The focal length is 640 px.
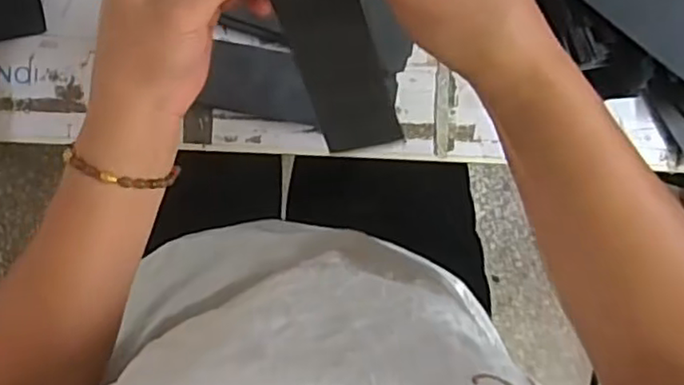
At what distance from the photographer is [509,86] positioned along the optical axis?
1.008 ft

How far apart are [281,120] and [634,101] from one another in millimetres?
284

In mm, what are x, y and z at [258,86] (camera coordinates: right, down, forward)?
(-63, -79, 464)

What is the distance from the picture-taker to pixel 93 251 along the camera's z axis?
327 mm

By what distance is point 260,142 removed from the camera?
0.483 metres

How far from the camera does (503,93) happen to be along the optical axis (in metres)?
0.312

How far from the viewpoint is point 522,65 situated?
11.81 inches

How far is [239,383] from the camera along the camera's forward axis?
0.259 metres

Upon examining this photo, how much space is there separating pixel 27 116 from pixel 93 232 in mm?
166

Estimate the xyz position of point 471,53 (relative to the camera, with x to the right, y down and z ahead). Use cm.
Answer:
(5.6, -6.3, 29.6)

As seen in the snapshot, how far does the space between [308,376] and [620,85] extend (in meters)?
0.362

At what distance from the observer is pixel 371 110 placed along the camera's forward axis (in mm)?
358

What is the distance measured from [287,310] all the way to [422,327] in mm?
65

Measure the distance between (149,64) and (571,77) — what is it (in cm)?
19.8

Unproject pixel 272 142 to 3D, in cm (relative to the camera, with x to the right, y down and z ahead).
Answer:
(-5.5, -3.9, 48.4)

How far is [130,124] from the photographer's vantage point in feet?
1.025

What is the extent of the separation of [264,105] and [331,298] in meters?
0.180

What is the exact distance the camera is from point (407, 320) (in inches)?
12.74
